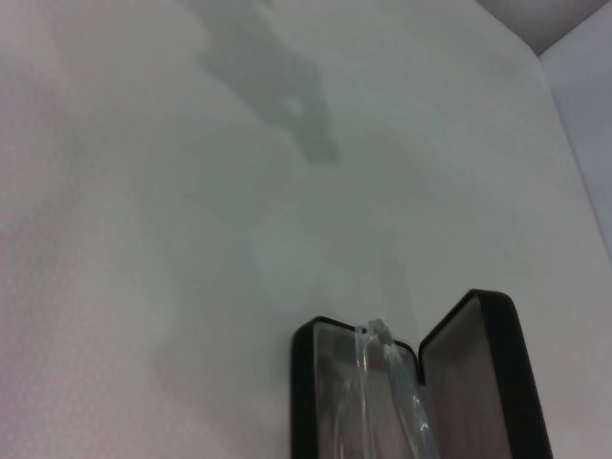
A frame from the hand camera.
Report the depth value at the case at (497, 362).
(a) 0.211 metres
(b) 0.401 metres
a
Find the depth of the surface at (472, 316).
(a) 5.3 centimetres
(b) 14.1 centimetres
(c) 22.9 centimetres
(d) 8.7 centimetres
c
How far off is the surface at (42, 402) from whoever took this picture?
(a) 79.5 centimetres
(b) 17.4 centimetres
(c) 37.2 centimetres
b
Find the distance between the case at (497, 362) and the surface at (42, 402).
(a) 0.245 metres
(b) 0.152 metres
b
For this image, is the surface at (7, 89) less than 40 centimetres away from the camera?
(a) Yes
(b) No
a
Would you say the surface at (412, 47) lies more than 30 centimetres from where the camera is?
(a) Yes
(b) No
a
